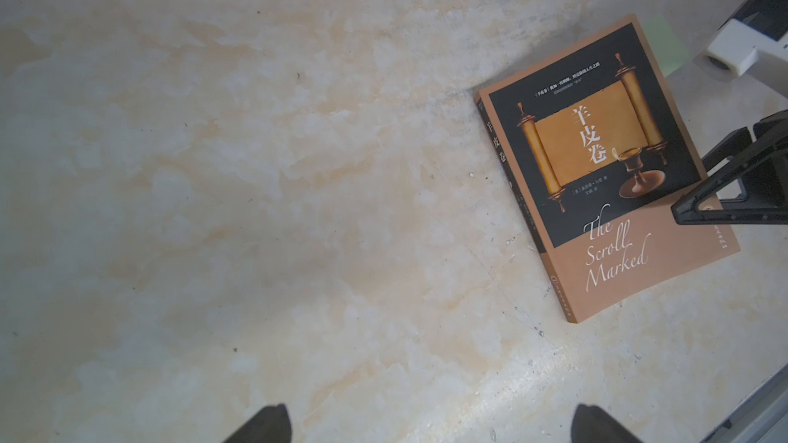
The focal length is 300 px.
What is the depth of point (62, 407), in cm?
17.4
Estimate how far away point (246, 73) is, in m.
0.225
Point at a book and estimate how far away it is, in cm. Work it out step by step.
Position in the image: (597, 153)
Opposite edges: (552, 56), (653, 284)
Span in pixels = √((653 − 552)² + (284 − 56)²) = 249 px
Real span ≈ 20.4 cm
Distance from the camera = focal length × real span ÷ span in pixels = 300 × 20.4 ÷ 249 = 24.6 cm
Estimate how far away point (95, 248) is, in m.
0.187
